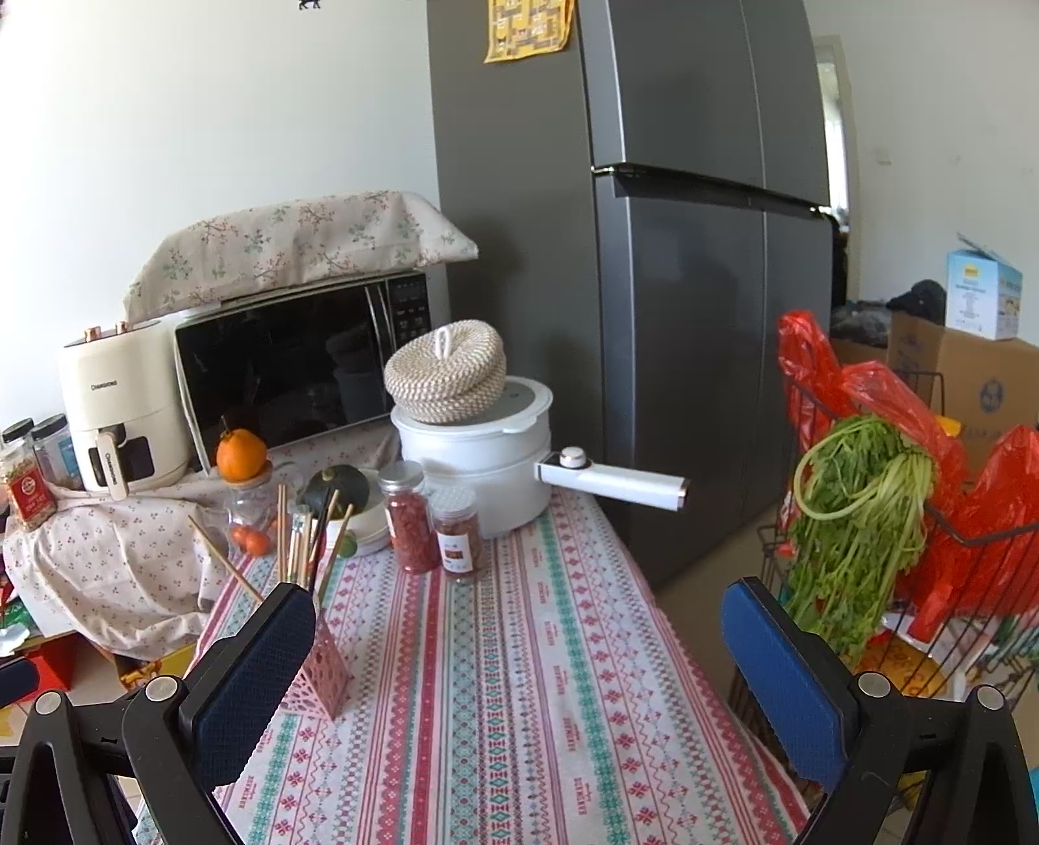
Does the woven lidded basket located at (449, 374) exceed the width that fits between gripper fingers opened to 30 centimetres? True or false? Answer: False.
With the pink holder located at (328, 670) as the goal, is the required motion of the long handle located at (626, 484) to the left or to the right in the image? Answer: left
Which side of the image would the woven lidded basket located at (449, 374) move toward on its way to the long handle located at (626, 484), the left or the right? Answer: right
